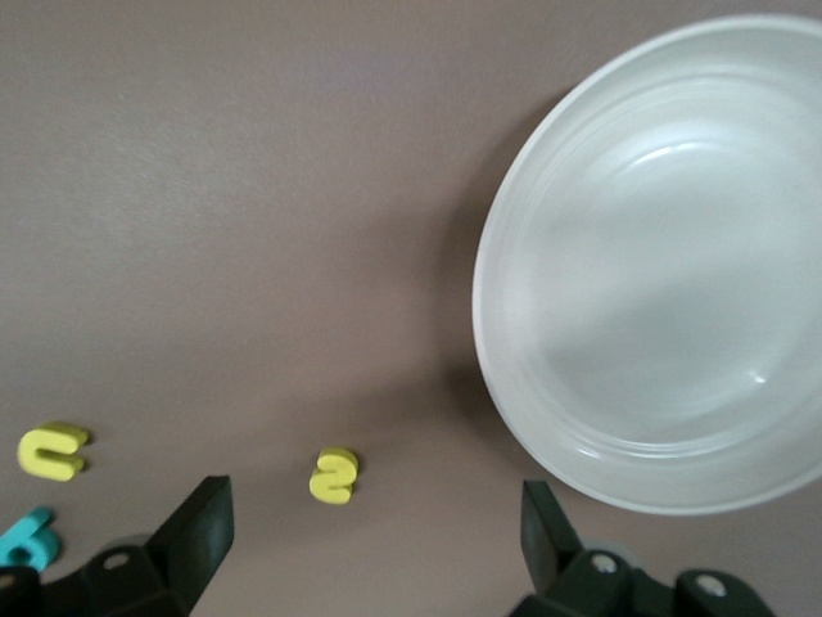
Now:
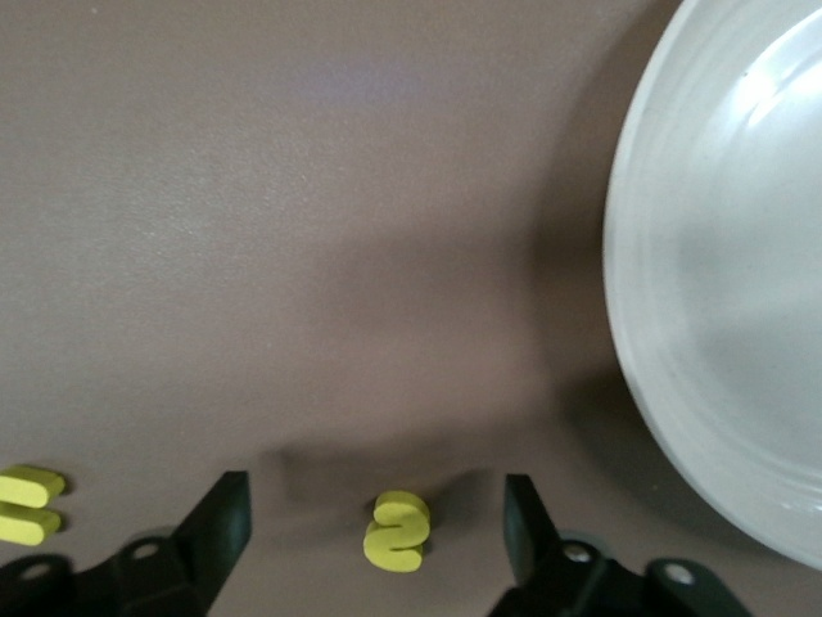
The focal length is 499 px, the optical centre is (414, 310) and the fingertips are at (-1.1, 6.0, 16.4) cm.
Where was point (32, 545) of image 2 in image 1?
[63, 481]
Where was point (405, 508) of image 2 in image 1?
[339, 459]
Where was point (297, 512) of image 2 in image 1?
[263, 458]
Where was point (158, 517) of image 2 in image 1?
[159, 463]
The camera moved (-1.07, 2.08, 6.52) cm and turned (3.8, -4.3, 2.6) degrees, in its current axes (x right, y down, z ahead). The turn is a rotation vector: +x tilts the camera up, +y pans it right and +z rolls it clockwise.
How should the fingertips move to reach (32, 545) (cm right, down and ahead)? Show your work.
In image 1: (63, 481)
Lens distortion: small
Without the rotation = (63, 481) rotated by (-3.8, 4.3, -2.6) degrees = (117, 524)
Shift in x = 117 - 32 = 85 px
Pixels from centre = 117 - 414 = -297 px
Depth = (focal length * move right - pixels from centre * move ahead) / shift = (499 * (-1.07) - (-297) * 6.52) / 85 = (-533.93 - (-1936.44)) / 85 = 1402.51 / 85 = 16.5 cm
Right of the camera = (x - centre x) * depth / focal length = (32 - 414) * 16.5 / 499 = -12.6 cm
Down from the camera = (y - centre y) * depth / focal length = (545 - 310) * 16.5 / 499 = 7.8 cm
Offset = (right, down, depth) - fingertips = (-12.6, 7.8, 16.5) - (-1.1, 6.0, 16.4) = (-11.5, 1.8, 0.1) cm
Between the fingers? no
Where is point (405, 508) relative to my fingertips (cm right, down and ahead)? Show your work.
In image 1: (339, 459)
Lens distortion: small
Without the rotation = (339, 459) rotated by (-3.8, 4.3, -2.6) degrees = (383, 497)
Shift in x = 383 - 405 = -22 px
Pixels from centre = 383 - 414 = -31 px
Depth = (focal length * move right - pixels from centre * move ahead) / shift = (499 * (-1.07) - (-31) * 6.52) / (-22) = (-533.93 - (-202.12)) / (-22) = -331.81 / (-22) = 15.1 cm
Right of the camera = (x - centre x) * depth / focal length = (405 - 414) * 15.1 / 499 = -0.3 cm
Down from the camera = (y - centre y) * depth / focal length = (508 - 310) * 15.1 / 499 = 6.0 cm
Offset = (right, down, depth) - fingertips = (-0.3, 6.0, 15.1) - (-1.1, 6.0, 16.4) = (0.8, 0.0, -1.3) cm
Between the fingers? yes
